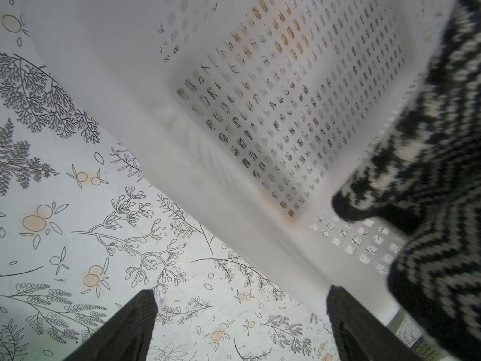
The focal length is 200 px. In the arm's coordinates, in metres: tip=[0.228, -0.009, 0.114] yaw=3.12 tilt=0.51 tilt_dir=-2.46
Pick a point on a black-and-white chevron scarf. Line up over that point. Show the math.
Black-and-white chevron scarf: at (440, 178)
Spot straight below the gripper: (193, 221)
Gap right in the image ≈ 0.122 m
Gap up in the image ≈ 0.048 m
Image right, in the arm's axes = (cos(yaw), sin(yaw)) = (cos(3.12), sin(3.12)) = (-1.000, 0.022)
Image up, in the arm's axes = (-sin(yaw), cos(yaw)) = (-0.022, -1.000)
Move = gap right × image right + gap up × image up = 0.122 × (-1.000, 0.022) + 0.048 × (-0.022, -1.000) = (-0.123, -0.045) m
Goal = tip + move = (0.228, -0.009) + (-0.123, -0.045) = (0.105, -0.054) m
Distance to move = √((-0.123)² + (-0.045)²) = 0.131 m
Already lined up (within 0.02 m)? 0.131 ≥ 0.02, so no
